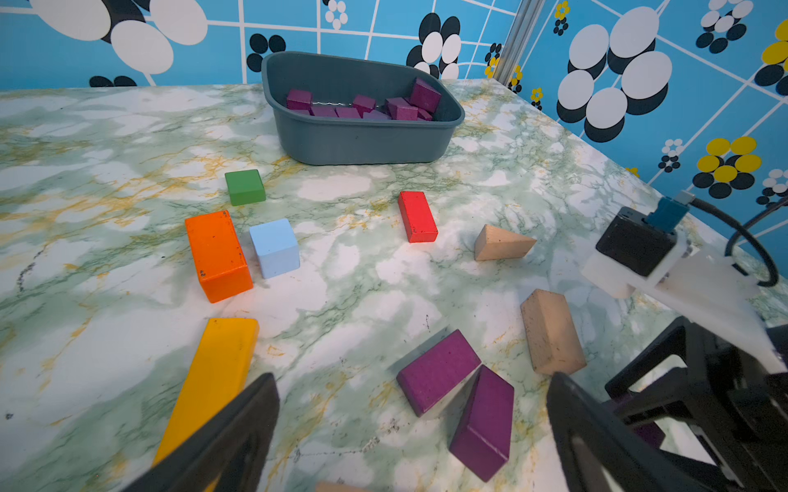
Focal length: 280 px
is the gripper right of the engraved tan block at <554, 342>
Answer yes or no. No
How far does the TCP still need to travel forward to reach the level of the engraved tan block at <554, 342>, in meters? 0.096m forward.
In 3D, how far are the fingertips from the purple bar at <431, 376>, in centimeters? roughly 11.3cm
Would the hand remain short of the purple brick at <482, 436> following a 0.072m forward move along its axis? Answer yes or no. No
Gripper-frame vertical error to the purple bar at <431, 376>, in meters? You'd move 0.088m down.
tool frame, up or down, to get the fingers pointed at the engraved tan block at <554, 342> Shift down.
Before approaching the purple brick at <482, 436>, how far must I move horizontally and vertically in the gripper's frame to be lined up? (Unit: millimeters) Move the gripper 47mm right and 97mm down.
